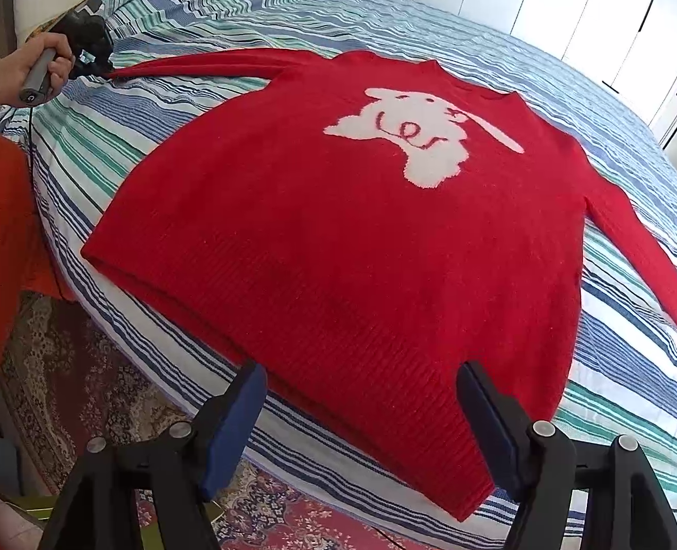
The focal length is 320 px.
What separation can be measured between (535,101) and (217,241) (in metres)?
0.55

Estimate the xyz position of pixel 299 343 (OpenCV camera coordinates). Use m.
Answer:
(-0.018, 0.031, 0.140)

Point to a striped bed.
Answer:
(638, 350)

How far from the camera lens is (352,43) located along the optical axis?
45.9 centimetres

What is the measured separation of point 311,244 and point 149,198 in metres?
0.12

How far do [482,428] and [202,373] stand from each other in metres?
0.12

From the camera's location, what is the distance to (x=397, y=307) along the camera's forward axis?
5.95 inches

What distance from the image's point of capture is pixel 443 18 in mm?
926

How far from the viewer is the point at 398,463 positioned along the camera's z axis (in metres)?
0.11

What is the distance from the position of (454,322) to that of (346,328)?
0.178 ft

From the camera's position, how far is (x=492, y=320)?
0.493ft

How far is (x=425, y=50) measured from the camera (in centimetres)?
49.1

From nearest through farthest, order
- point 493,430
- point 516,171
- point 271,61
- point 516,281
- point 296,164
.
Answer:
point 493,430 < point 516,281 < point 296,164 < point 516,171 < point 271,61

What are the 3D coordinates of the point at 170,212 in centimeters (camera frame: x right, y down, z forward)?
(-10.8, -4.0, 18.0)

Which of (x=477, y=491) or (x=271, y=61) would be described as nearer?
(x=477, y=491)

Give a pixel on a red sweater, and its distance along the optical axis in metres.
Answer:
[355,237], 0.173 metres

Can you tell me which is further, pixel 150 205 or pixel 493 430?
pixel 150 205

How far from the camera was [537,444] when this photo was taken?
0.06 meters

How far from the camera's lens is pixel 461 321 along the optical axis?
0.489ft
